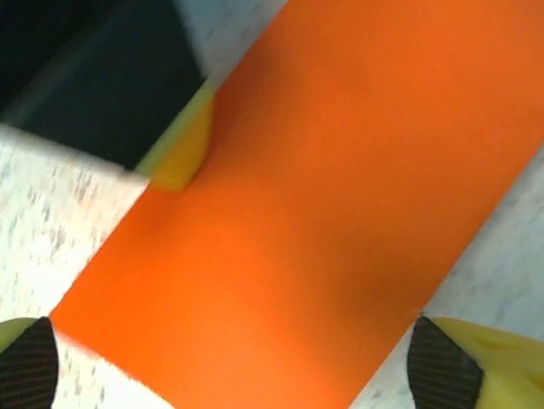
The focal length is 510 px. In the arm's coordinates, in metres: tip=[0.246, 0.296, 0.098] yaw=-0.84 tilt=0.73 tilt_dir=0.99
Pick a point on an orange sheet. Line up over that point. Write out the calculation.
Orange sheet: at (422, 63)
Going straight down, the gripper lands at: (288, 313)
Error right in the image: about 0.052 m
Error up in the image: about 0.086 m
Image right, in the arm's axes = (cos(yaw), sin(yaw)) = (cos(-0.84), sin(-0.84)) = (0.667, -0.745)
Image up, in the arm's axes = (-sin(yaw), cos(yaw)) = (0.745, 0.667)
Move = error right * image right + error up * image up = 0.052 * (0.667, -0.745) + 0.086 * (0.745, 0.667) = (0.099, 0.019) m
Goal = tip + move = (0.246, 0.296) + (0.099, 0.019) = (0.345, 0.315) m
Distance to move = sqrt(0.099^2 + 0.019^2) = 0.101 m
Already lined up (within 0.02 m)? 0.101 >= 0.02, so no
